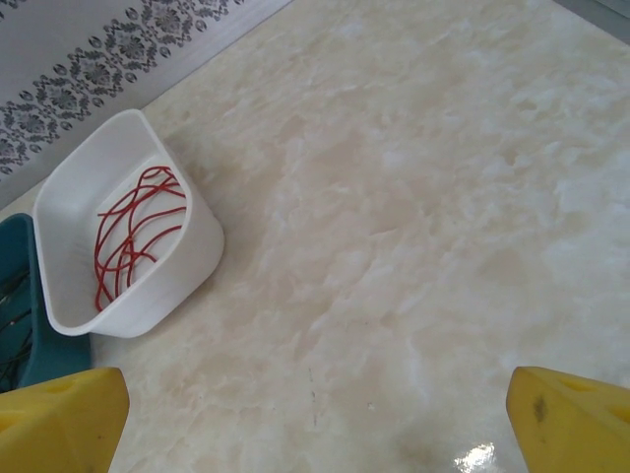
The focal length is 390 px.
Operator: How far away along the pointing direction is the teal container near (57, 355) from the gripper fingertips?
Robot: 7.3 in
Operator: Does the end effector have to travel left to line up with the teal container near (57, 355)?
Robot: yes
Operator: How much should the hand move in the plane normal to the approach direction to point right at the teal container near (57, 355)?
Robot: 8.7 in left and 6.3 in down
